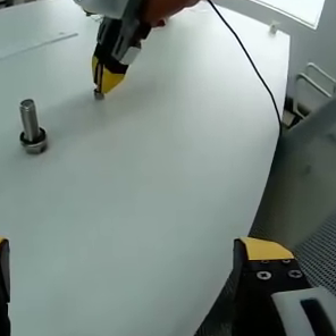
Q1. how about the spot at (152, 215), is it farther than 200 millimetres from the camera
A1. Yes.

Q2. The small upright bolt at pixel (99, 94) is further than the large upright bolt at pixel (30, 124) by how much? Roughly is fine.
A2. 126 millimetres.

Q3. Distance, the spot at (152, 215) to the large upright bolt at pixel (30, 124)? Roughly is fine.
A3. 168 millimetres.

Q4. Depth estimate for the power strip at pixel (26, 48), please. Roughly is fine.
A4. 453 millimetres.

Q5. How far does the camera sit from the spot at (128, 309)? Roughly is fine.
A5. 179 millimetres.

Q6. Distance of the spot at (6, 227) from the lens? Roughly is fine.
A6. 191 millimetres.

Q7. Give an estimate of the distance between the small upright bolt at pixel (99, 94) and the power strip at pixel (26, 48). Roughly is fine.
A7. 297 millimetres.

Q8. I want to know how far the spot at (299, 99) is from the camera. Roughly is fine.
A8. 1470 millimetres.

